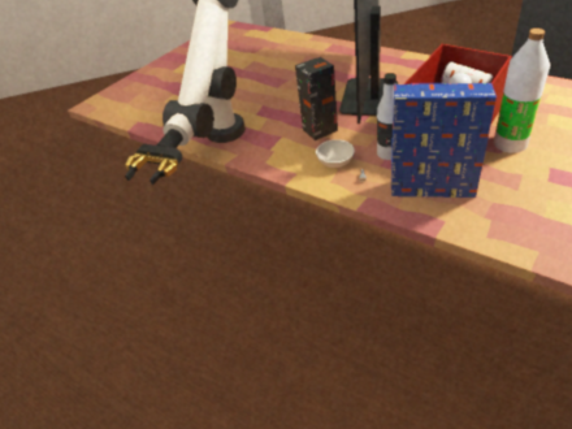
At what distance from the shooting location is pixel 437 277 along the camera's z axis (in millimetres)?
1950

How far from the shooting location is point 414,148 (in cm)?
98.2

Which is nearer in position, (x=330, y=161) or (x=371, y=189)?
(x=371, y=189)

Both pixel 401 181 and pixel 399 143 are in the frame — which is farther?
pixel 401 181

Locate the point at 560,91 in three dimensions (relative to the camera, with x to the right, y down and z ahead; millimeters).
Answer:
(844, -376, 1322)

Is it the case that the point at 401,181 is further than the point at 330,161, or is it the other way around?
the point at 330,161

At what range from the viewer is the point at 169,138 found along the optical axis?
3.669 ft

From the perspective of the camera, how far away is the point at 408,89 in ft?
3.020

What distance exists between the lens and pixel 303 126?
4.333 ft

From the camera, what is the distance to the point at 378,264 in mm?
2042

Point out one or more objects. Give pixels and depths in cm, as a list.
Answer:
- bottle (386, 117): 110.3 cm
- monitor (373, 38): 125.7 cm
- box (317, 98): 120.6 cm

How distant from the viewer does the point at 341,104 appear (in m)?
1.395

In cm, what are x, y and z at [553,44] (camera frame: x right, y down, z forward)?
(149.9, -95.2, 240.4)

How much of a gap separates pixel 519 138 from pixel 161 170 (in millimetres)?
881

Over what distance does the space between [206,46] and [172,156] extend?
12.29 inches

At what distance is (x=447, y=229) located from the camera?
3.269 feet

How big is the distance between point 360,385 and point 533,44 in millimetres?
1252

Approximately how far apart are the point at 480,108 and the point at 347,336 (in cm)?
116.9
